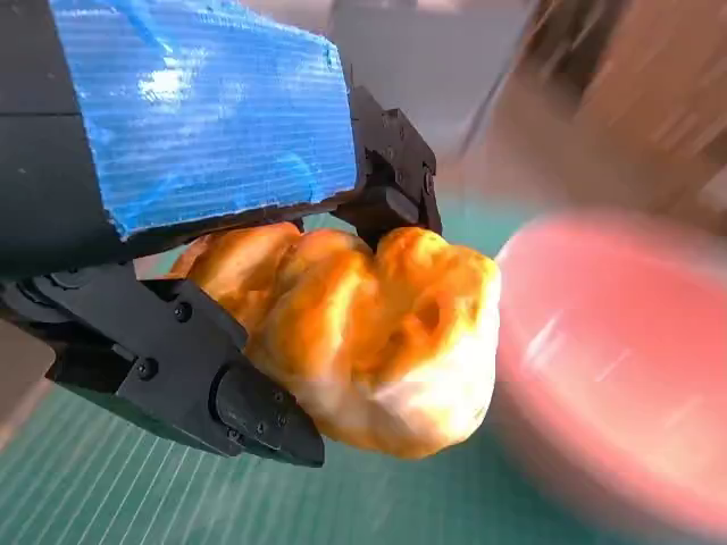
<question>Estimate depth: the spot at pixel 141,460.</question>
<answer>I'd say 25.1 cm.</answer>
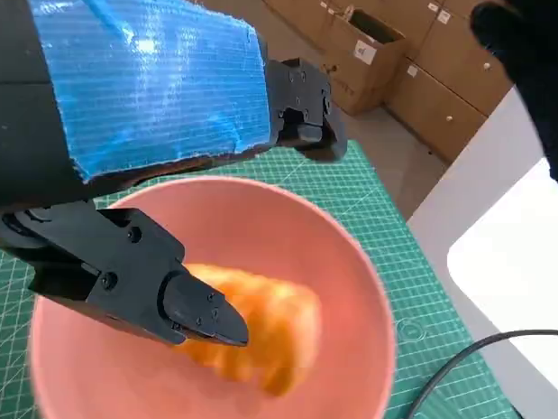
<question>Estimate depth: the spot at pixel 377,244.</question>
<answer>I'd say 37.9 cm.</answer>
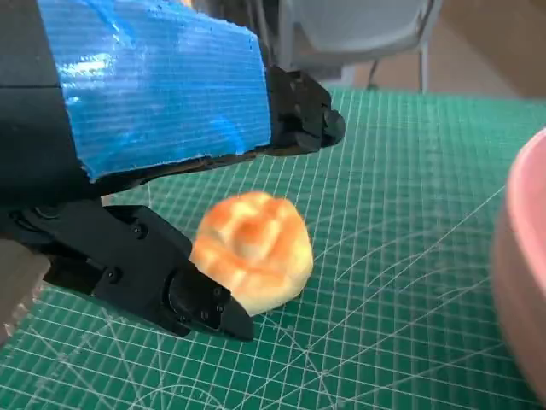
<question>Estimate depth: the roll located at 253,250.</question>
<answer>I'd say 18.7 cm.</answer>
